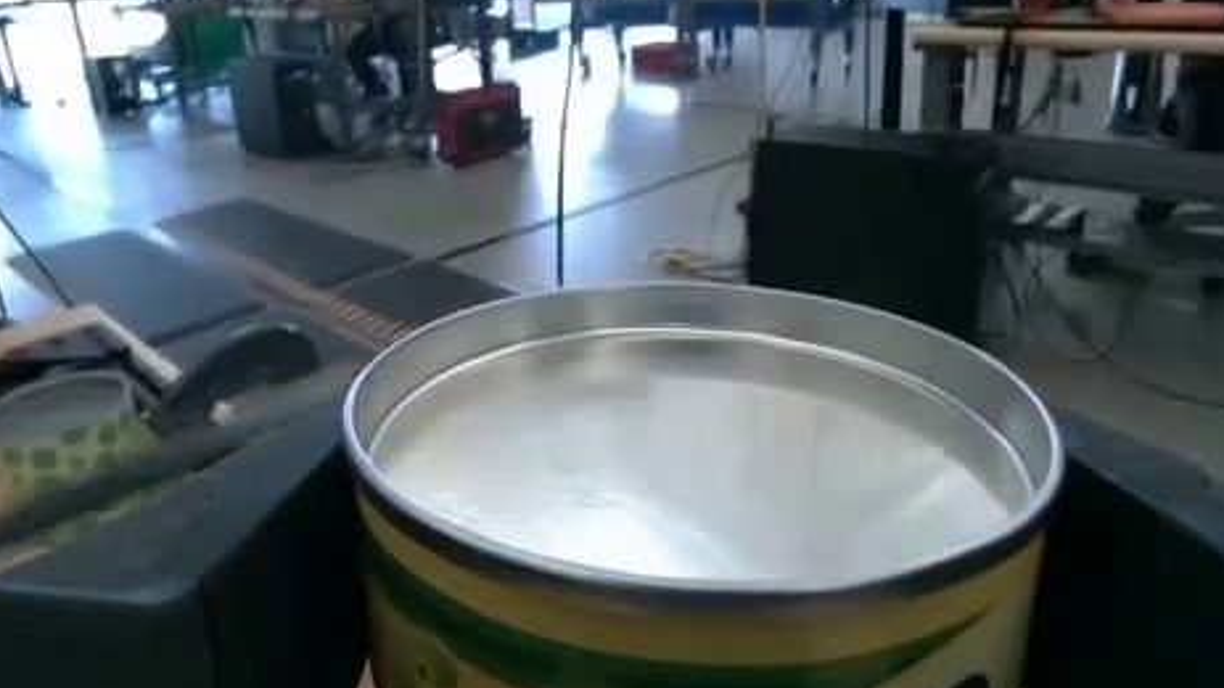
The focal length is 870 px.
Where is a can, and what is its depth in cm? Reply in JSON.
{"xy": [707, 482], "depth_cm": 9.7}
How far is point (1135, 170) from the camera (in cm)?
187.0
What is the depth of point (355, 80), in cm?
463.6
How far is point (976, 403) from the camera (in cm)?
10.0
